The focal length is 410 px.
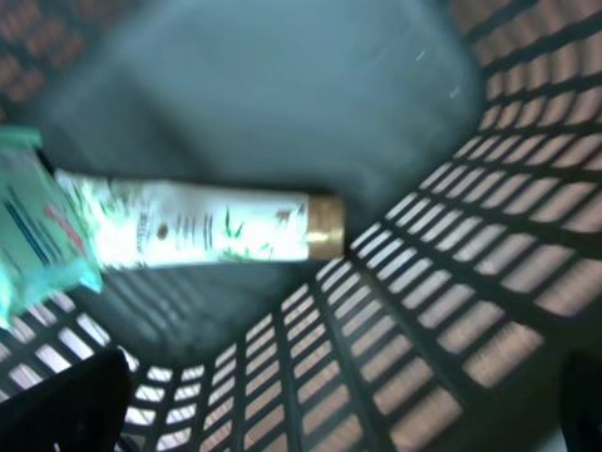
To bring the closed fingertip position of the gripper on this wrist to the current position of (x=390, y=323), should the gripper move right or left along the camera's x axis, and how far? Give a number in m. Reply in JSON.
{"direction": "right", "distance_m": 0.039}

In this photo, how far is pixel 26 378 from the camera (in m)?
0.25

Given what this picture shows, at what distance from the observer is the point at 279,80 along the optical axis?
319mm

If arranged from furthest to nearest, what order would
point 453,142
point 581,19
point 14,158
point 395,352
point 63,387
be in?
1. point 453,142
2. point 14,158
3. point 581,19
4. point 395,352
5. point 63,387

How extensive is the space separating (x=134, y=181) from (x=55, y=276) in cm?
8.4

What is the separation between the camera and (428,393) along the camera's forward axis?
0.15m

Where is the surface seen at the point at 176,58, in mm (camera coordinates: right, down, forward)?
(-92, -125, 312)

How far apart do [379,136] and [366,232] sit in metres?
0.08

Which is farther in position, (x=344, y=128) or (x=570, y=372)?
(x=344, y=128)

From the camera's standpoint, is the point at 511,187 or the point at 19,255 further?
the point at 19,255

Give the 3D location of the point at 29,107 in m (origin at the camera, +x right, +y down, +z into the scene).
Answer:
(-0.190, -0.083, 0.301)

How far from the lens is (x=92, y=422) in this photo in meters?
0.09

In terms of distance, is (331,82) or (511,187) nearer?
(511,187)

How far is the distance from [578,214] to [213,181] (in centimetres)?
24.8

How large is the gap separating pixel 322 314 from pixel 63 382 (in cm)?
19.7

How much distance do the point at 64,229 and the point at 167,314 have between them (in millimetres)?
100

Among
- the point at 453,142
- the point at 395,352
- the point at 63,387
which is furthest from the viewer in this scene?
the point at 453,142

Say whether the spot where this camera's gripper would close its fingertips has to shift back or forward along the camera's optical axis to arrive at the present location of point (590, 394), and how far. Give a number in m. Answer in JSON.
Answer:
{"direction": "back", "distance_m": 0.018}

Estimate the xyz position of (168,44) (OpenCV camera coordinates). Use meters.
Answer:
(-0.097, -0.134, 0.310)

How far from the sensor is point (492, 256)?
0.19m

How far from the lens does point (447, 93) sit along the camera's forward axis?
1.068ft

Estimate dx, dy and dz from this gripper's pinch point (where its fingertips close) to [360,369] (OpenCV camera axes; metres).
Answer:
(0.022, 0.035, 0.100)

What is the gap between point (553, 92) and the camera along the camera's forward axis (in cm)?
24.7

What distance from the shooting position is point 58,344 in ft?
0.92

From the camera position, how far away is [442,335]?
17.3 centimetres

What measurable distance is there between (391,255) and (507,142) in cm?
11.2

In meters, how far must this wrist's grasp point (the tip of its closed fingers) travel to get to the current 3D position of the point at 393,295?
0.14
